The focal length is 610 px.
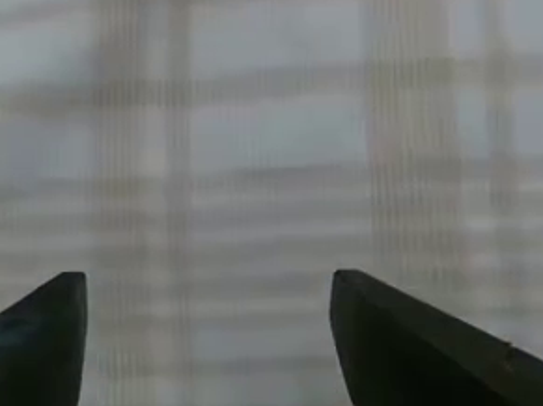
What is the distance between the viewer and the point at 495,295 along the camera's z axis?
14.5 centimetres

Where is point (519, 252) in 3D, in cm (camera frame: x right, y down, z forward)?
(5.4, 1.1, 14.6)

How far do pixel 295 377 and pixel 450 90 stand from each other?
74mm

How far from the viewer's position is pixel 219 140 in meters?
0.140

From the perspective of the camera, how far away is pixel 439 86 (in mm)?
146

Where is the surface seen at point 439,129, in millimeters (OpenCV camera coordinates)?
(37, -17, 146)

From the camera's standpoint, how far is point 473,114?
0.147 metres

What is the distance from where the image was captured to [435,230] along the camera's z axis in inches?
5.67

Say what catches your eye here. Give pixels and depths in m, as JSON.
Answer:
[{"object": "towel", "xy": [176, 94], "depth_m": 0.140}]

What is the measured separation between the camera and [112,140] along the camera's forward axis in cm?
13.7

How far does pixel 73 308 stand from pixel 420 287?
83mm

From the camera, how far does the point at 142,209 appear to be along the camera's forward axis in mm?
137

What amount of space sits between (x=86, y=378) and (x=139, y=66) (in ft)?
0.243

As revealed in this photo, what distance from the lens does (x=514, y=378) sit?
0.074 m

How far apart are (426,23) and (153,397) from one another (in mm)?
106
